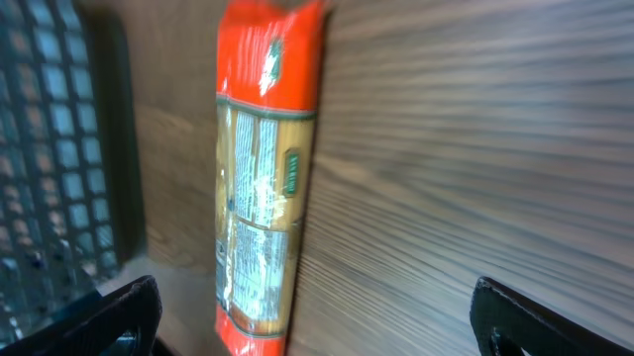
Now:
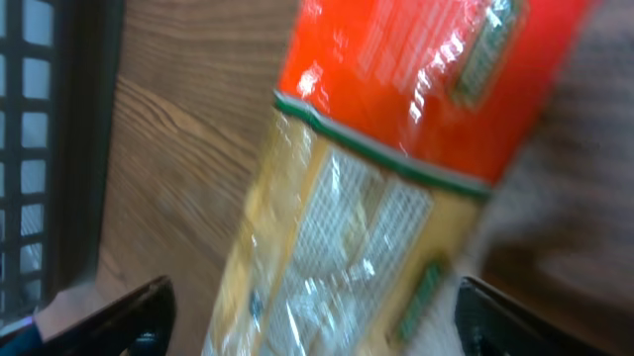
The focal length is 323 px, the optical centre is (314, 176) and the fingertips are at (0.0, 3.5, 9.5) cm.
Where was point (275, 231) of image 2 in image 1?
[227, 161]
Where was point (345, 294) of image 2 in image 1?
[259, 177]
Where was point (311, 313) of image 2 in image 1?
[250, 192]
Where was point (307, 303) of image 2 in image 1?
[247, 188]
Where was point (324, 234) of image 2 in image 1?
[244, 152]
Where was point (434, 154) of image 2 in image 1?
[273, 104]
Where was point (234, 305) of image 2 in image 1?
[222, 209]
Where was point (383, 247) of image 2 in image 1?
[267, 150]
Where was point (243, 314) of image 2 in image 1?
[226, 210]
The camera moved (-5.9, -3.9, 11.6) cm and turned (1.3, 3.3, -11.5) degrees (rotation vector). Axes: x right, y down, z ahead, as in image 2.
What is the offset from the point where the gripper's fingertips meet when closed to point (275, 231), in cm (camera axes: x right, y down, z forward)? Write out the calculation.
Same point in image 1: (227, 161)
Lens distortion: small
Without the rotation = (227, 161) rotated by (-1.3, -3.3, 11.5) degrees = (211, 149)
Disparity in y = 149 - 231 = -82 px
Pixels from centre = 149 - 176 = -27 px
Depth = (focal length · move down - pixels from centre · move ahead) / disparity = (323 · (-3.9) - (-27) · 11.6) / (-82) = (-1259.7 - (-313.2)) / (-82) = -946.5 / (-82) = 11.5 cm
Right of the camera = (x - centre x) · depth / focal length = (275 - 314) · 11.5 / 323 = -1.4 cm
Down from the camera = (y - centre y) · depth / focal length = (231 - 176) · 11.5 / 323 = 2.0 cm
From the fingertips = (right, down, depth) - fingertips = (-1.4, 2.0, 11.5) - (0.0, 3.5, 9.5) = (-1.4, -1.5, 2.0) cm
Would the fingertips close on that exact spot? no
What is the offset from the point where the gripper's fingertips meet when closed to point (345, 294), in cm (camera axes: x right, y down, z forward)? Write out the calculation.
Same point in image 1: (259, 177)
Lens distortion: small
Without the rotation = (259, 177) rotated by (-1.3, -3.3, 11.5) degrees = (240, 171)
Disparity in y = 171 - 294 = -123 px
Pixels from centre = 171 - 176 = -5 px
Depth = (focal length · move down - pixels from centre · move ahead) / disparity = (323 · (-3.9) - (-5) · 11.6) / (-123) = (-1259.7 - (-58)) / (-123) = -1201.7 / (-123) = 9.8 cm
Right of the camera = (x - centre x) · depth / focal length = (345 - 314) · 9.8 / 323 = 0.9 cm
Down from the camera = (y - centre y) · depth / focal length = (294 - 176) · 9.8 / 323 = 3.6 cm
From the fingertips = (right, down, depth) - fingertips = (0.9, 3.6, 9.8) - (0.0, 3.5, 9.5) = (0.9, 0.1, 0.3) cm
Would the fingertips close on that exact spot? yes
